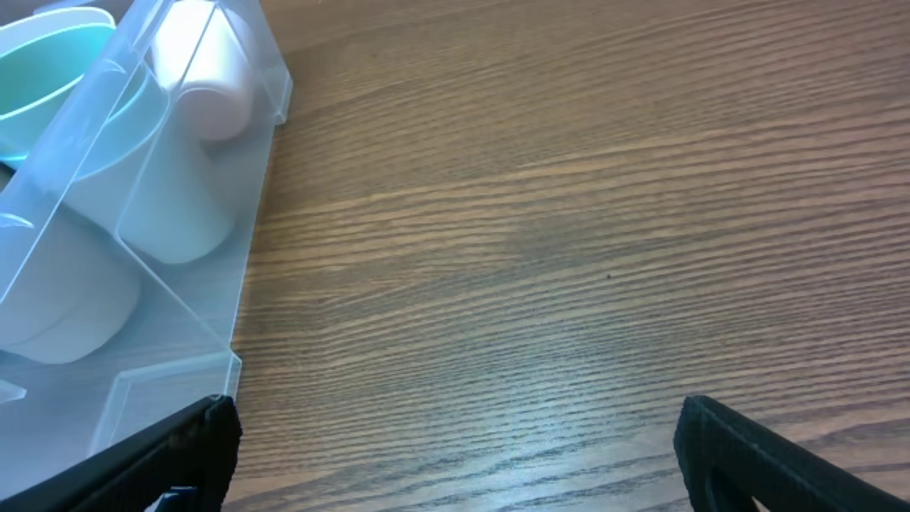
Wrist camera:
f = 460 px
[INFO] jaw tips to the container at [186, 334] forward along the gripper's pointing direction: 4 in
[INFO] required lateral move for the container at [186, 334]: left
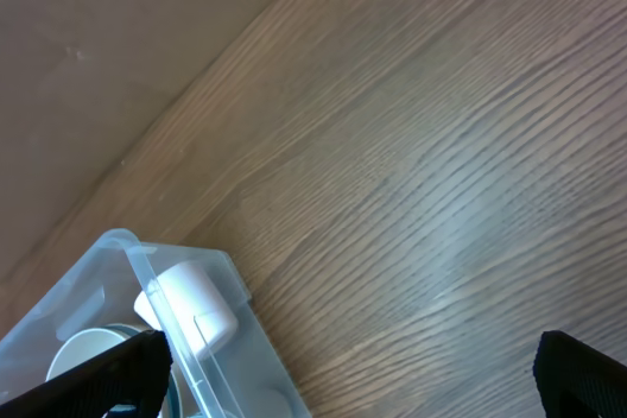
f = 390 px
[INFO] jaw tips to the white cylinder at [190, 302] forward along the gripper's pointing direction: 9 in
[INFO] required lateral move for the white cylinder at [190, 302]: left
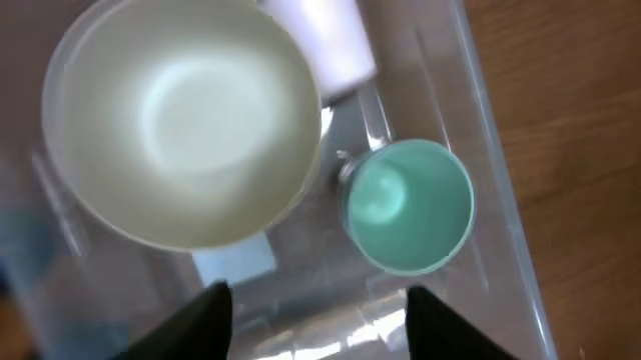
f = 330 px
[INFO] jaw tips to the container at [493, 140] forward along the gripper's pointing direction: 9 in
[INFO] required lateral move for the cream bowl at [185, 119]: left
